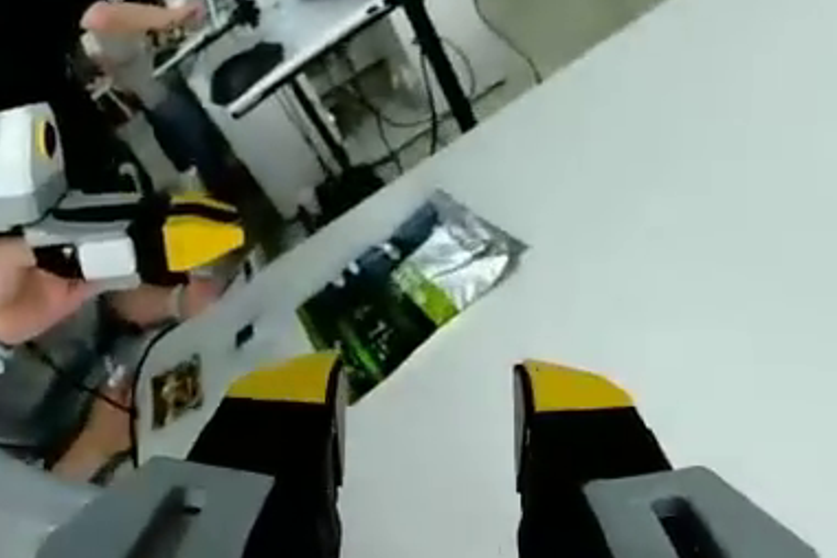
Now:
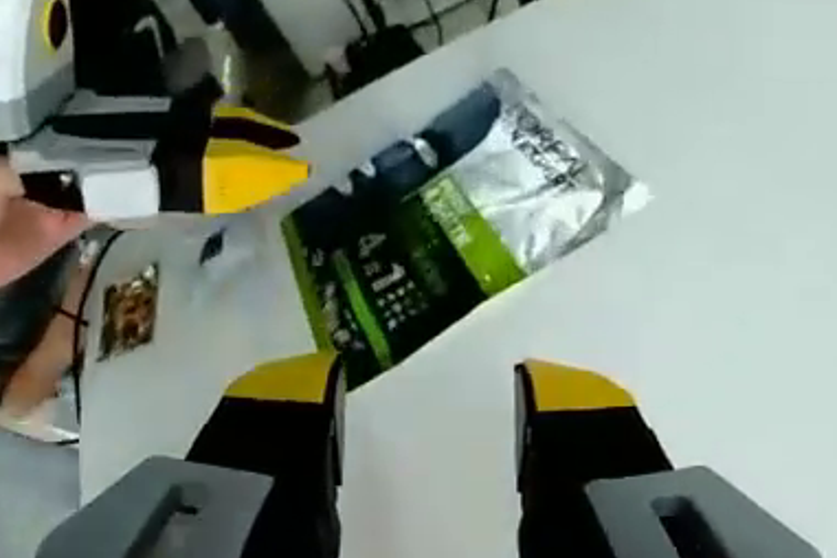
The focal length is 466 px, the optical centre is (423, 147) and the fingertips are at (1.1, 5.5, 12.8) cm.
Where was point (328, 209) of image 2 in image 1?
[329, 298]
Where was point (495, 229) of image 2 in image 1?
[441, 289]
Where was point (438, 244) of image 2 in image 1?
[406, 305]
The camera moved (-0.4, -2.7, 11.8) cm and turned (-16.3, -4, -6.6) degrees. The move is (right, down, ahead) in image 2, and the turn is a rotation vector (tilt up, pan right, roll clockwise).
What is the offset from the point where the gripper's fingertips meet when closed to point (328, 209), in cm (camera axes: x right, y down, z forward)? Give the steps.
Match in image 1: (329, 298)
Lens distortion: too large to triangulate
Depth ~ 24.9 cm
Right of the camera ~ -5.2 cm
Down from the camera ~ 3.4 cm
From the fingertips = (right, down, depth) - fingertips = (-5.2, 3.4, 24.9) - (1.1, 5.5, 12.8) = (-6.3, -2.1, 12.1) cm
Would closing now pinch that exact spot? no
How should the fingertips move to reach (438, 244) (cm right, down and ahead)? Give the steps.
Match in image 1: (406, 305)
Lens distortion: too large to triangulate
Depth ~ 20.8 cm
Right of the camera = (x - centre x) * depth / focal length = (438 - 423) * 20.8 / 466 = 0.7 cm
Down from the camera = (y - centre y) * depth / focal length = (244 - 147) * 20.8 / 466 = 4.3 cm
From the fingertips = (right, down, depth) - fingertips = (0.7, 4.3, 20.8) - (1.1, 5.5, 12.8) = (-0.4, -1.2, 8.0) cm
Would closing now pinch that exact spot? no
